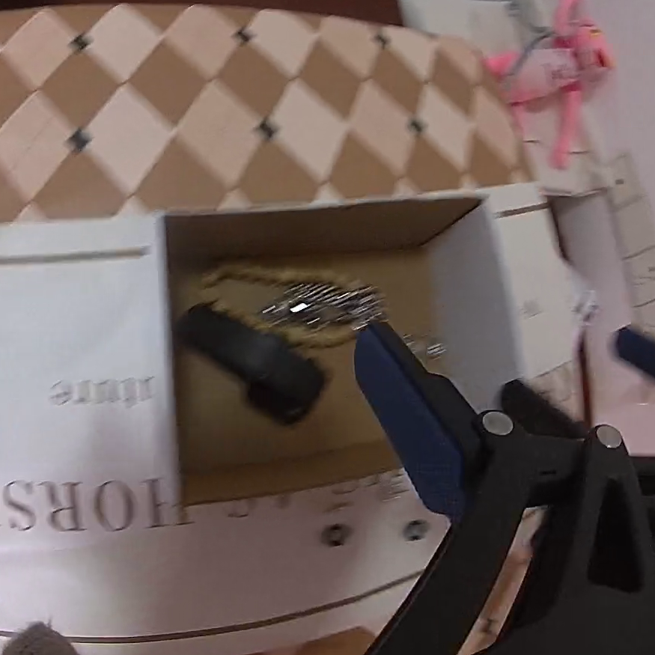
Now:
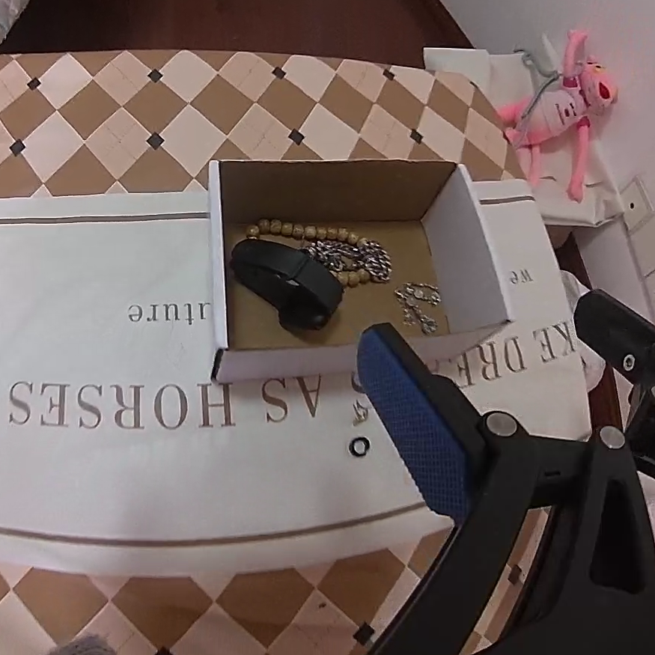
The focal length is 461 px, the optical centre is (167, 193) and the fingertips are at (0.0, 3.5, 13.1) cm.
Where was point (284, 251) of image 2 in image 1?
[253, 336]
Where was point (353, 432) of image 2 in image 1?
[329, 520]
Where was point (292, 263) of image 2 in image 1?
[262, 351]
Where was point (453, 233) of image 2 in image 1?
[465, 275]
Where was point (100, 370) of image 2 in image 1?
[28, 464]
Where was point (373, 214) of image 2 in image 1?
[366, 245]
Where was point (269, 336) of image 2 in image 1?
[231, 421]
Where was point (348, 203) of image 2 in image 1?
[335, 241]
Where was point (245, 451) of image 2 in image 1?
[203, 549]
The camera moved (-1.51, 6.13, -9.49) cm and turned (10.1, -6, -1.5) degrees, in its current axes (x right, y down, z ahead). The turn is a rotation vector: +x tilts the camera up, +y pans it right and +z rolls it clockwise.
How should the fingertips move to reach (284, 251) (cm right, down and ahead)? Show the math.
In image 1: (253, 336)
Lens distortion: small
With the camera's turn undone = (253, 336) rotated by (-10.1, 6, 1.5) degrees = (308, 440)
Parallax in y = 440 − 251 = 189 px
Pixels from centre = 440 − 193 = 247 px
Depth = (focal length × move down − pixels from centre × move ahead) ÷ parallax = (461 × 6.13 − 247 × (-9.49)) ÷ 189 = (2825.93 − (-2344.03)) ÷ 189 = 5169.96 ÷ 189 = 27.4 cm
Right of the camera ≈ 7.2 cm
Down from the camera ≈ 3.6 cm
From the fingertips = (right, down, depth) − fingertips = (7.2, 3.6, 27.4) − (0.0, 3.5, 13.1) = (7.2, 0.1, 14.3) cm
Between the fingers? no
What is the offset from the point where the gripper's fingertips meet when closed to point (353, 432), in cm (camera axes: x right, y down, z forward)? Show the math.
In image 1: (329, 520)
Lens distortion: too large to triangulate
Depth ≈ 24.4 cm
Right of the camera ≈ 11.7 cm
Down from the camera ≈ 15.0 cm
From the fingertips = (right, down, depth) − fingertips = (11.7, 15.0, 24.4) − (0.0, 3.5, 13.1) = (11.7, 11.5, 11.3) cm
Between the fingers? no
